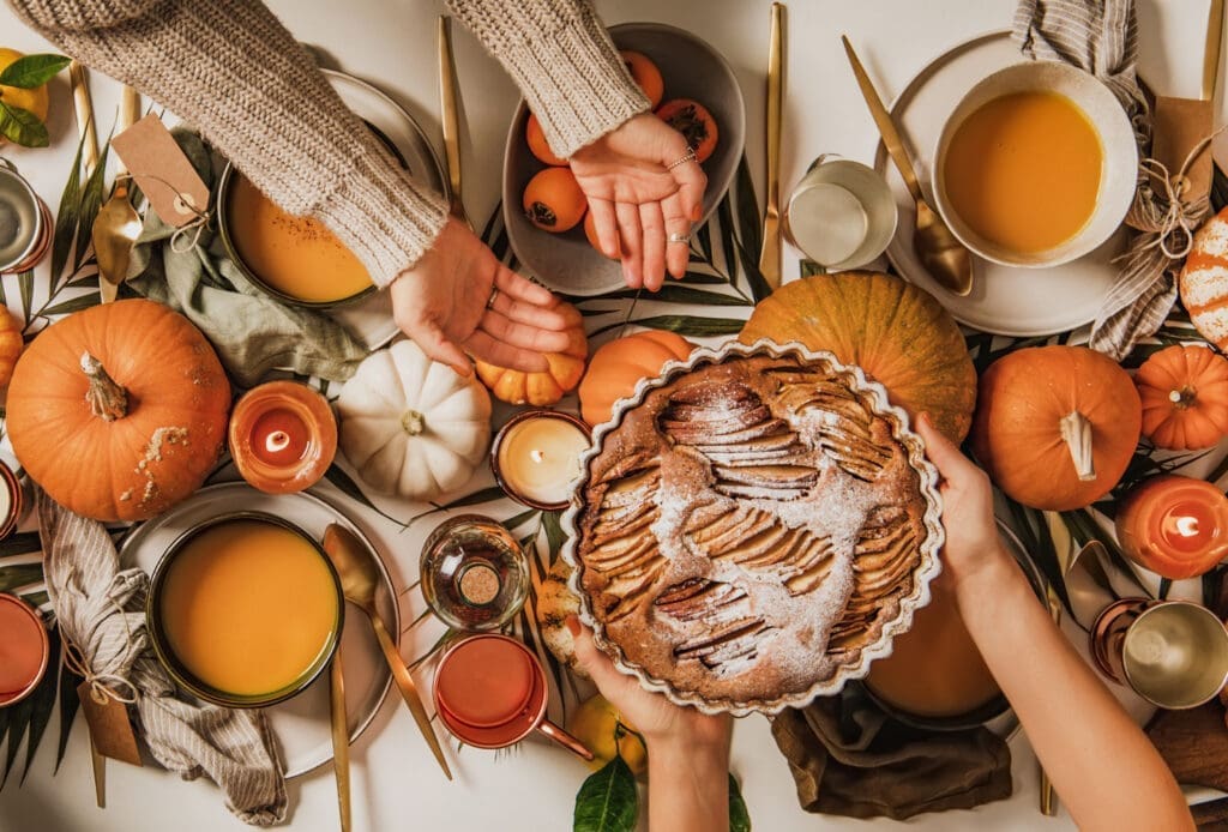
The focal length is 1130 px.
For this image, determine the depth of the grey plate seen at (355, 634).
1: 0.202 metres 2: 0.923 metres 3: 0.431 metres
2: 0.923 metres

Which is farther from the spot the photo was taken from, the apple tart or the gold spoon seen at (928, 221)?
1: the gold spoon 2: the apple tart
1: the gold spoon

What's the range from the camera to the surface at (1124, 251)?
1: 0.918 metres 2: 1.715 metres
1: 0.918 metres

